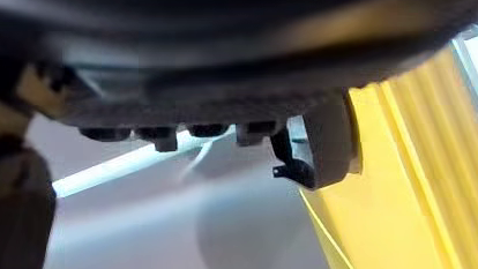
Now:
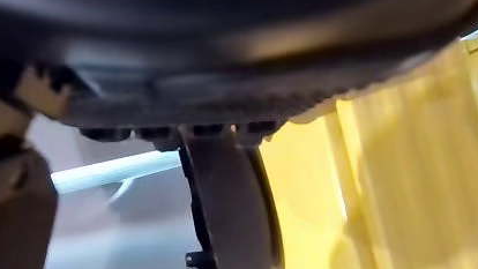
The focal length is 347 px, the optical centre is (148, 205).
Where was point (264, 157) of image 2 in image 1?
hidden
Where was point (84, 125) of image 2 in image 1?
on the gripper
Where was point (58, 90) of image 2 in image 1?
on the gripper
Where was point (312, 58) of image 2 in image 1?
on the gripper
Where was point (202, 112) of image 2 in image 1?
on the gripper
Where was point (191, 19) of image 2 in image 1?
on the gripper
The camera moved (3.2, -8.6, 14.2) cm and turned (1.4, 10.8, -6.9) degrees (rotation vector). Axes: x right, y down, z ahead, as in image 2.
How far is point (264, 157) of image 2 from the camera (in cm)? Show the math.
Same point in image 1: hidden, so can't triangulate
Depth by eye ≈ 18.2 cm
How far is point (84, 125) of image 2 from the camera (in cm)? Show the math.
Same point in image 1: it moves with the camera, so can't triangulate
Depth by eye ≈ 7.4 cm
